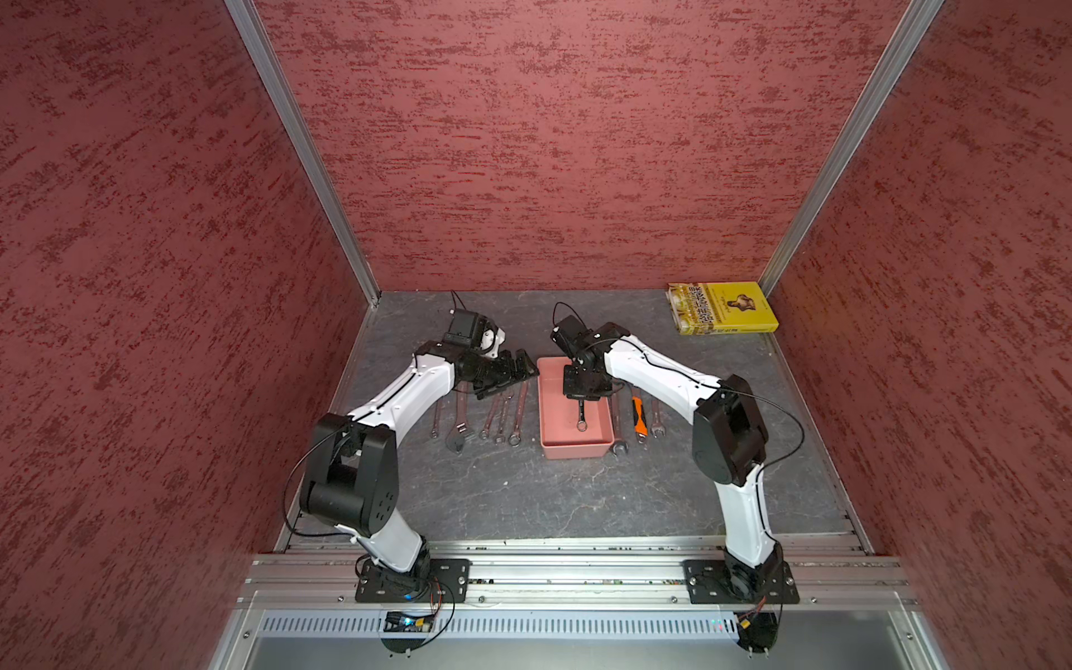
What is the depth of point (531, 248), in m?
1.138
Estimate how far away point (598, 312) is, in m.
1.192
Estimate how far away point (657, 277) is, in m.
1.231
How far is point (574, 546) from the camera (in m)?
0.818
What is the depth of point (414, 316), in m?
1.186
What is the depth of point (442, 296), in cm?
123.6
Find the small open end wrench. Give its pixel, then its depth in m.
(499, 438), 0.935 m
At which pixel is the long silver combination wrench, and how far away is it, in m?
(619, 443), 0.928 m
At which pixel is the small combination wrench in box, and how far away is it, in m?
(435, 434), 0.943 m
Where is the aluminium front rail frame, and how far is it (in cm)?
(525, 603), 73.9 cm
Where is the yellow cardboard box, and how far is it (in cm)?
(738, 306), 116.7 cm
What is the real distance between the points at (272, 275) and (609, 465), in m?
0.815
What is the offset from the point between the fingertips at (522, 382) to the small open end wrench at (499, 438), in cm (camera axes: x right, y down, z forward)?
-5.5, 13.5, 4.3
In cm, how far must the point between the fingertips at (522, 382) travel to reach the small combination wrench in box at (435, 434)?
24.8
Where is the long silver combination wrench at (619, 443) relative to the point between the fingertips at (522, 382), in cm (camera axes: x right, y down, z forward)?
22.1, 14.5, 3.6
